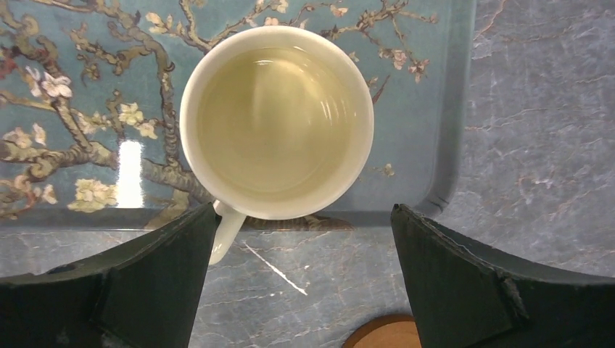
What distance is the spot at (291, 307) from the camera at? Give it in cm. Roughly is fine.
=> Roughly 25 centimeters from the viewpoint.
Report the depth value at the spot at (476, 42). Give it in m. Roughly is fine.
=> Depth: 0.26 meters.
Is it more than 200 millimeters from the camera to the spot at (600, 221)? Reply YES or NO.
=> YES
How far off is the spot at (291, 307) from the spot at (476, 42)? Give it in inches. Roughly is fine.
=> approx 11 inches
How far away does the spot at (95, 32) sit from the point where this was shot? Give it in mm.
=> 200 millimeters, roughly.
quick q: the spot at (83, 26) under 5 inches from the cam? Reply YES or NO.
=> NO
